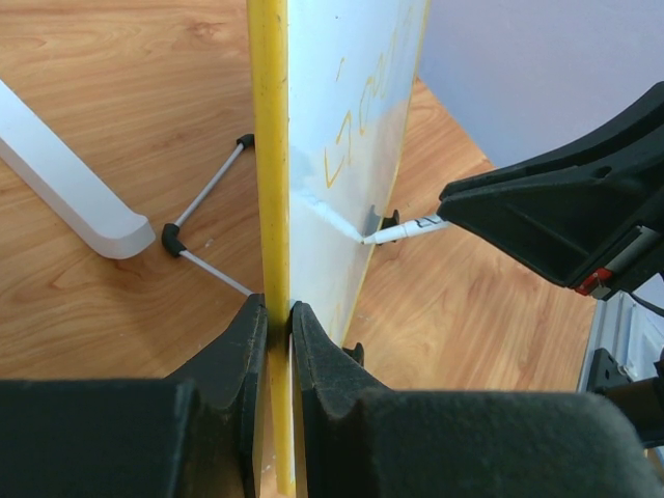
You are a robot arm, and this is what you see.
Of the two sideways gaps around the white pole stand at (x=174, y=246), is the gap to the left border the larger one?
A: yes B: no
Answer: B
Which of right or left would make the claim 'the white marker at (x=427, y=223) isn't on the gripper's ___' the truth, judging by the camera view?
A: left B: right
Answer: A
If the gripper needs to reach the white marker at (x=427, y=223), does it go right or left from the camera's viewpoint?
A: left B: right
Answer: B
